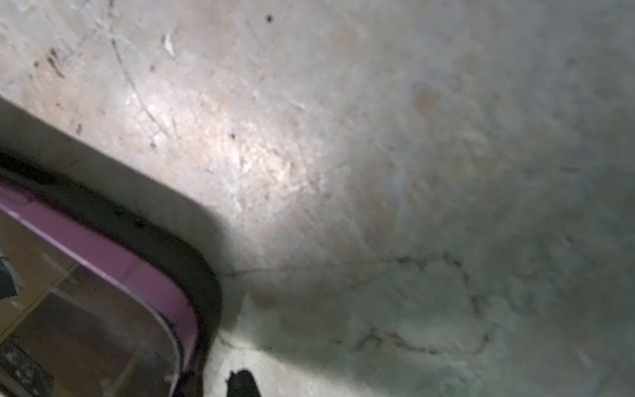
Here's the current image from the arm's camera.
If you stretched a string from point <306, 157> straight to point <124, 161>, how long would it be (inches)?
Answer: 1.6
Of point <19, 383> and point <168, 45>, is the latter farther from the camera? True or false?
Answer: false
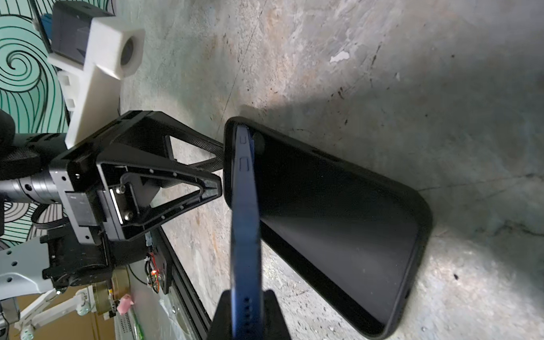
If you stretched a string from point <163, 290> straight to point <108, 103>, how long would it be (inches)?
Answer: 13.4
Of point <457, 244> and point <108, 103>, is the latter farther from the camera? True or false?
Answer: true
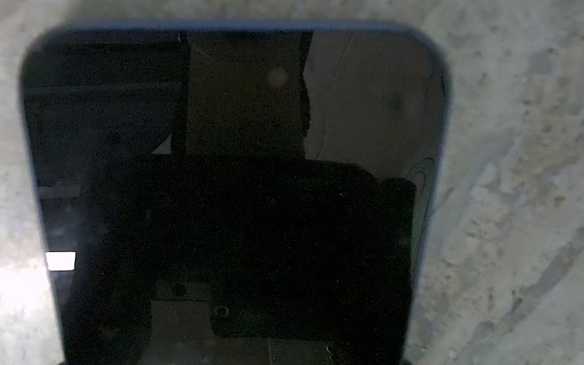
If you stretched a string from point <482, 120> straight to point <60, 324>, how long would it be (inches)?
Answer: 3.6
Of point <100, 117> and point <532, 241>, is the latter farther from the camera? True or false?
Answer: true
